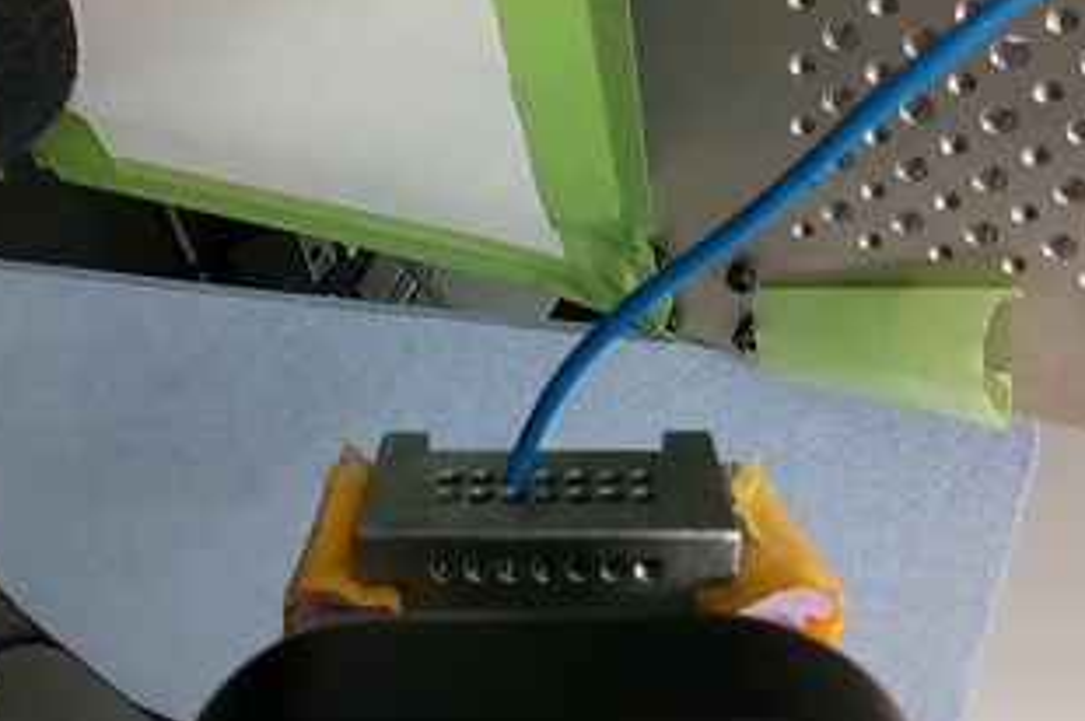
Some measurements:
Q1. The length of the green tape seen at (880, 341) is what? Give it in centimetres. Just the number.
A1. 8.0

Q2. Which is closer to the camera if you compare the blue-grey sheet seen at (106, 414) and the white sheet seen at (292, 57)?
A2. white sheet

